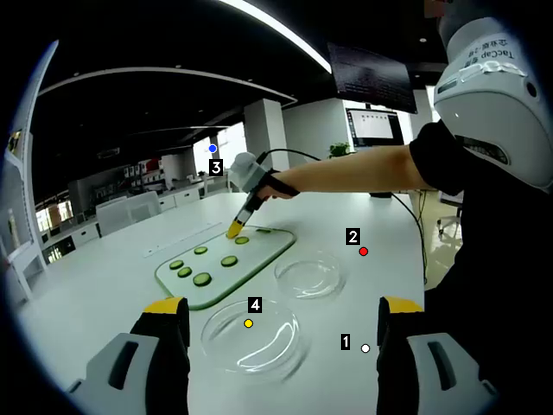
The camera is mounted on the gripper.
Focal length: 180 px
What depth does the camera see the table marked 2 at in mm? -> 311 millimeters
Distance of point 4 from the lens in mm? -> 189 millimeters
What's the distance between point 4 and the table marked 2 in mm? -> 235 millimeters
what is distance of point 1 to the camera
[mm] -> 128 millimeters
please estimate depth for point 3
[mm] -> 5937 millimeters
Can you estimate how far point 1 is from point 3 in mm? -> 6778 millimeters
